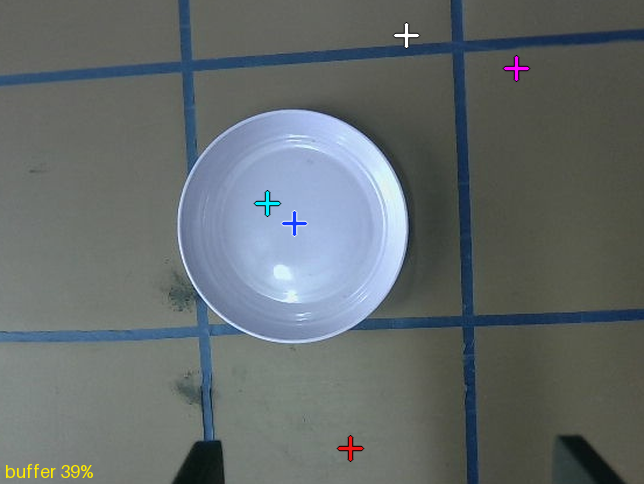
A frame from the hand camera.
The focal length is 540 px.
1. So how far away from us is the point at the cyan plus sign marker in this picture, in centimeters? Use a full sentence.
In camera coordinates, the point at the cyan plus sign marker has a depth of 48.4 centimeters.
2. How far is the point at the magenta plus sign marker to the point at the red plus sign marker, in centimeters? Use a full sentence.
The point at the magenta plus sign marker and the point at the red plus sign marker sit about 36.7 centimeters from each other.
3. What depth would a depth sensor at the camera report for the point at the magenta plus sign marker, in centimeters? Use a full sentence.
Looking through the camera, the point at the magenta plus sign marker is about 45.9 centimeters away.
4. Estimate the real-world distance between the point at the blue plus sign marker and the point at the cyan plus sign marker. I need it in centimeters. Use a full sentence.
The 3D distance between the point at the blue plus sign marker and the point at the cyan plus sign marker comes to 3.0 centimeters.
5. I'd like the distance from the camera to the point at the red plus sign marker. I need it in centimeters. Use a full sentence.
The distance between the lens and the point at the red plus sign marker is 48.8 centimeters.
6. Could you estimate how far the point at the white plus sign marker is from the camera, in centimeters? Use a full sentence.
The point at the white plus sign marker is at a depth of 46.9 centimeters.
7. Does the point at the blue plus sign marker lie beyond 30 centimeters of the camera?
Yes.
